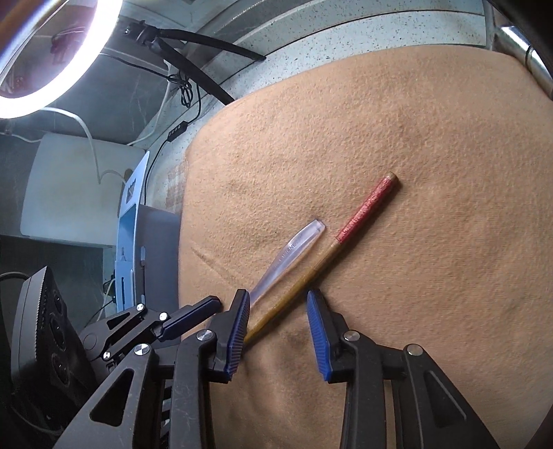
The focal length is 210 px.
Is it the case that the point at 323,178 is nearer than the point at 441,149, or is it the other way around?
the point at 441,149

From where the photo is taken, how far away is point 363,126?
108 mm

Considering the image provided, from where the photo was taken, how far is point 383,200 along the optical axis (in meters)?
0.101

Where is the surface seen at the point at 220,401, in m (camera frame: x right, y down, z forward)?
(-0.056, 0.159, 0.161)

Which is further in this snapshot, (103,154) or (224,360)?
(103,154)

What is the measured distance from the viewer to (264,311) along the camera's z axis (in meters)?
0.139

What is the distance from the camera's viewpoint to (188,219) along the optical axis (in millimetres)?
208

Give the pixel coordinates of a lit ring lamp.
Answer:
(52, 51)

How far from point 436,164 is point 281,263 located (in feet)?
0.362

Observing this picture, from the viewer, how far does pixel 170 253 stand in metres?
0.230

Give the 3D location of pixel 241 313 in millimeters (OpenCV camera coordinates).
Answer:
(-18, 35, 97)

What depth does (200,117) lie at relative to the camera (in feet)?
1.027

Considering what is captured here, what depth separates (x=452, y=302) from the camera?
0.240 feet

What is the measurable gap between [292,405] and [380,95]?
0.716 feet

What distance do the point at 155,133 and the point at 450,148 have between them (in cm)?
56.1

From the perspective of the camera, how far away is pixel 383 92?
99mm

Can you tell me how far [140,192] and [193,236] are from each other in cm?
8.2

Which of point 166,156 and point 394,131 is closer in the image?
point 394,131
